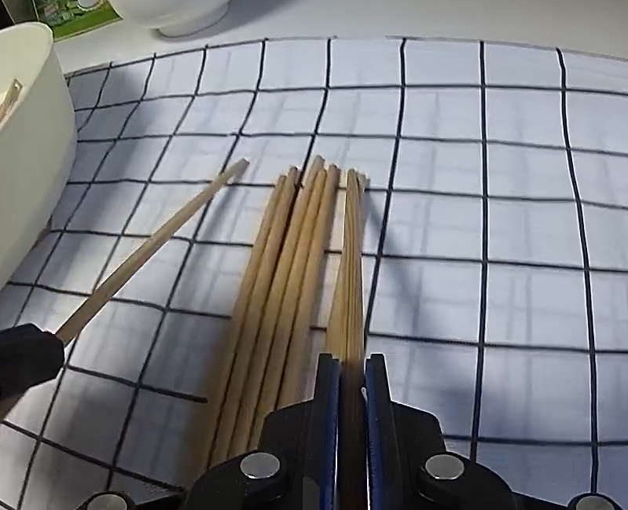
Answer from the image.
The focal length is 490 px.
**How far do you reckon the surface at (306, 133) is from the surface at (560, 428)?**
About 0.201 m.

**How much farther off is the surface at (624, 219) than the surface at (560, 428)?**
It's 0.044 m farther away.

**From the camera, how far is the surface at (256, 16)?**
Close to 0.382 m.

**depth of the surface at (343, 203)**
About 0.236 m from the camera.

**What's the range from the camera to the surface at (495, 413)?**
0.164 m or so.

